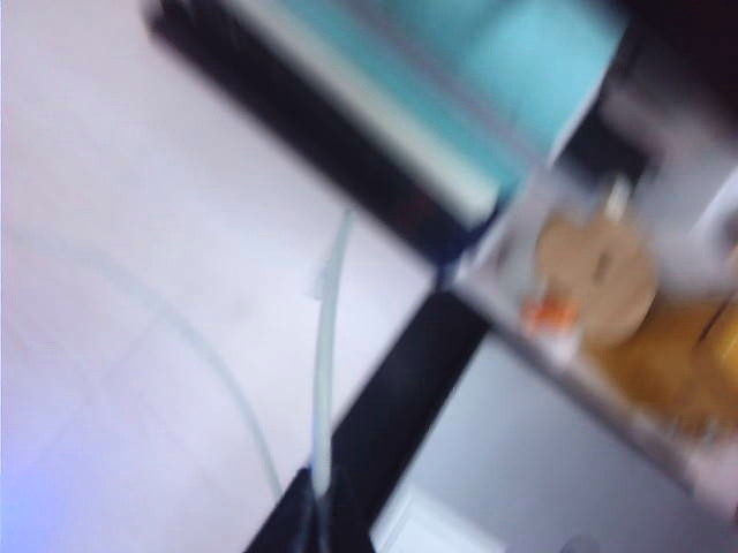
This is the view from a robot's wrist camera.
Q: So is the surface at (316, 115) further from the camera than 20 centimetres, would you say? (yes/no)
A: Yes
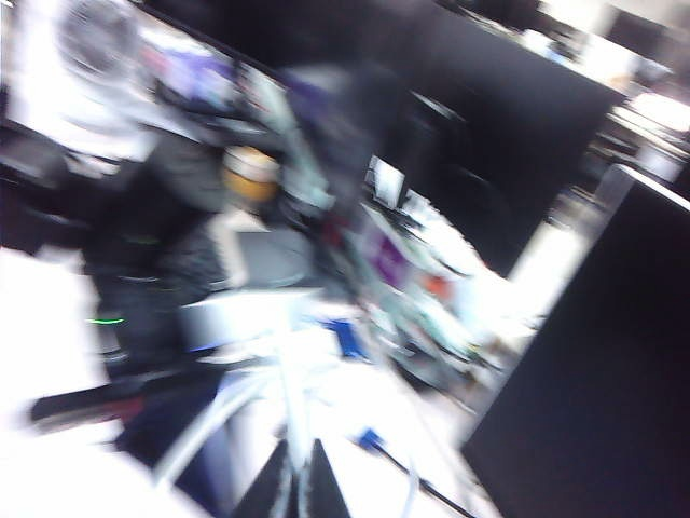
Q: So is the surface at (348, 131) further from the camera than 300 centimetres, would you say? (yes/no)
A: No
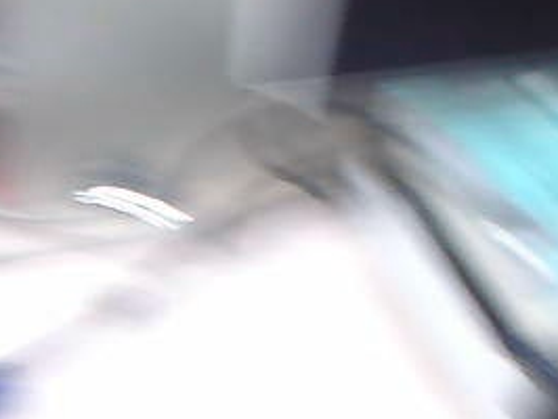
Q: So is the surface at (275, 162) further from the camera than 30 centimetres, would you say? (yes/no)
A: Yes
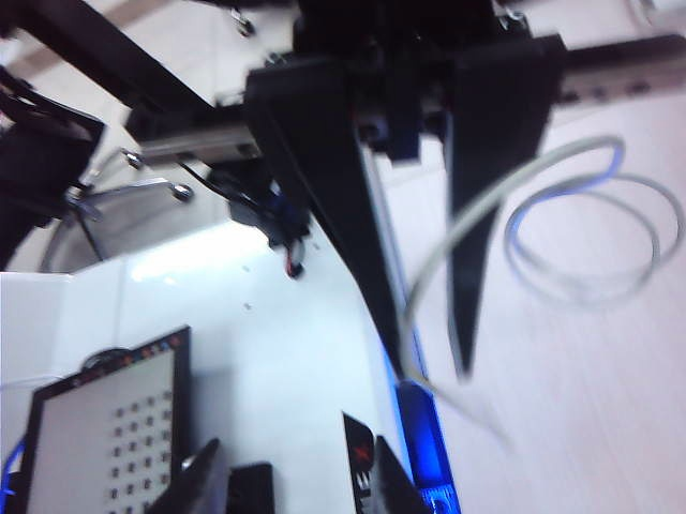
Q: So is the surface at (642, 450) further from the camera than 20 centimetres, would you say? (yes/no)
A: Yes
